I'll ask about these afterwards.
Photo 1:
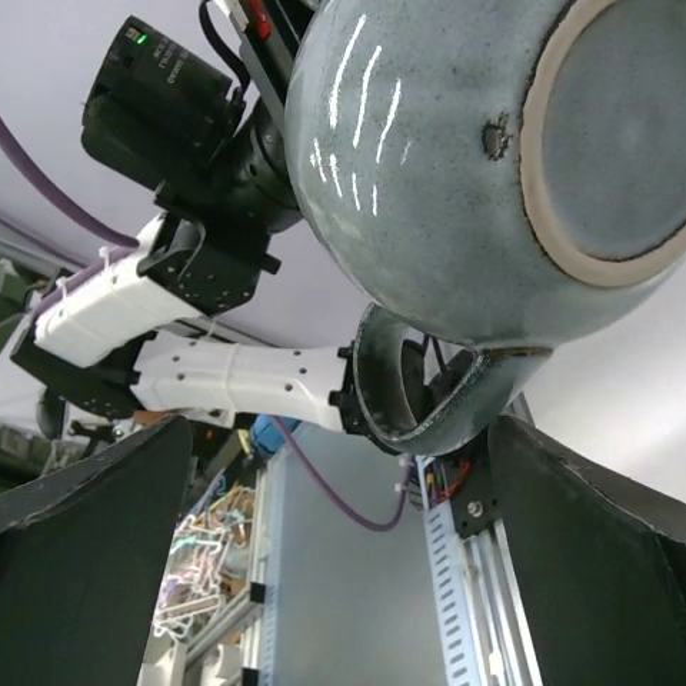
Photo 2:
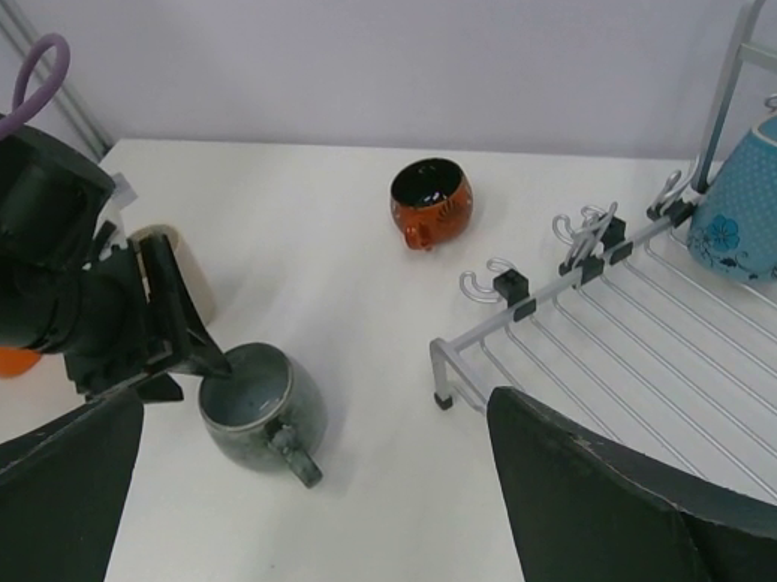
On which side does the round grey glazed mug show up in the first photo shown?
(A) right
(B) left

A

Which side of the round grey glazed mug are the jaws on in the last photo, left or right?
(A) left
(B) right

B

